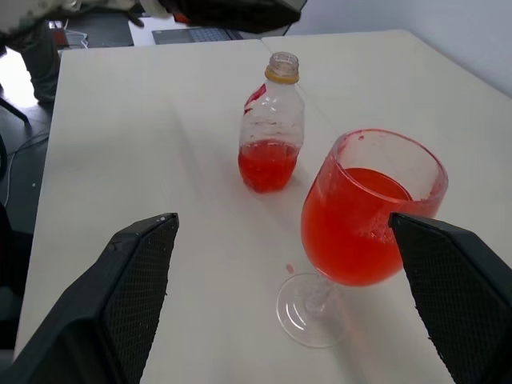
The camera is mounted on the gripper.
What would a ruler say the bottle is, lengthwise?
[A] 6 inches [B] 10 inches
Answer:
[A]
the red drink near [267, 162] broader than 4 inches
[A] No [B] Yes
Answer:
[A]
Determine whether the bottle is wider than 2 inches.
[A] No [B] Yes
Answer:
[B]
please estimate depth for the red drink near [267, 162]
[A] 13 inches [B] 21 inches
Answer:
[A]
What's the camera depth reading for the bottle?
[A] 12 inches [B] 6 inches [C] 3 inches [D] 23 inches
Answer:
[A]
